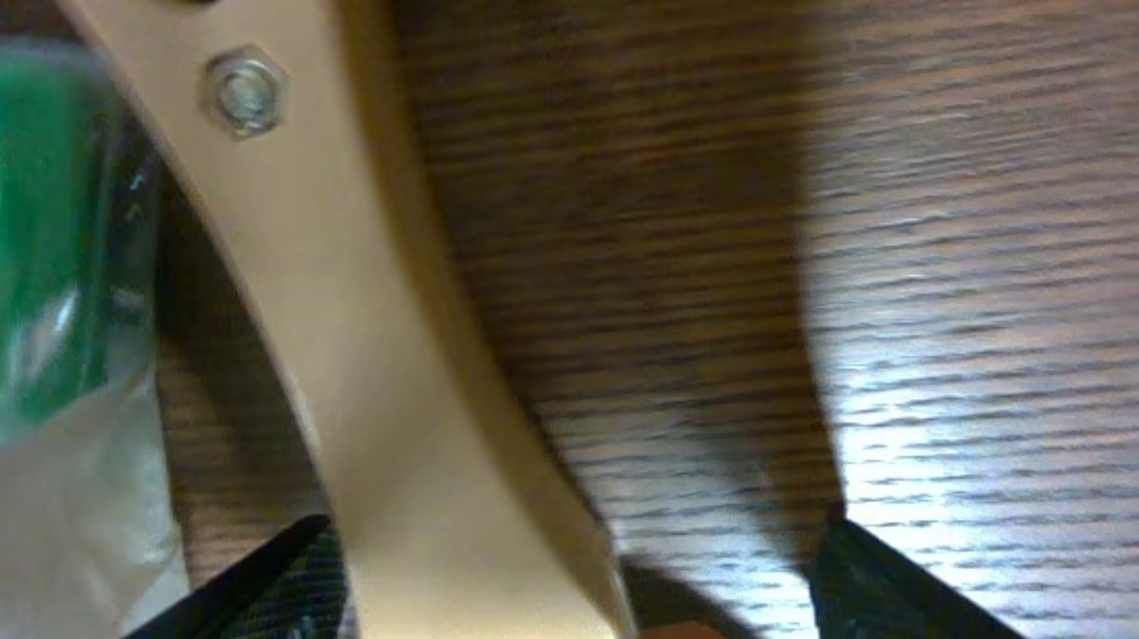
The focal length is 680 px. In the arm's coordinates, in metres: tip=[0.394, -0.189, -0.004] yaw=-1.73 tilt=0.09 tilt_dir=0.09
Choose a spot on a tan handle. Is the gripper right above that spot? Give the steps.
Tan handle: at (486, 588)
Going straight down, the gripper lands at: (569, 551)
Offset right in the image ≈ -0.009 m
Offset up in the image ≈ 0.011 m (as if seen from straight overhead; perspective puts the point's pixel below the landing spot)
Image right, in the arm's axes = (cos(yaw), sin(yaw)) = (cos(-1.73), sin(-1.73)) = (-0.159, -0.987)
Image up, in the arm's axes = (-sin(yaw), cos(yaw)) = (0.987, -0.159)
Move = offset right * image right + offset up * image up = -0.009 * (-0.159, -0.987) + 0.011 * (0.987, -0.159) = (0.012, 0.007) m
Goal = tip + move = (0.394, -0.189) + (0.012, 0.007) = (0.406, -0.182) m
Distance to move = sqrt(0.012^2 + 0.007^2) = 0.014 m
Lined up (within 0.02 m)? 0.014 < 0.02, so yes
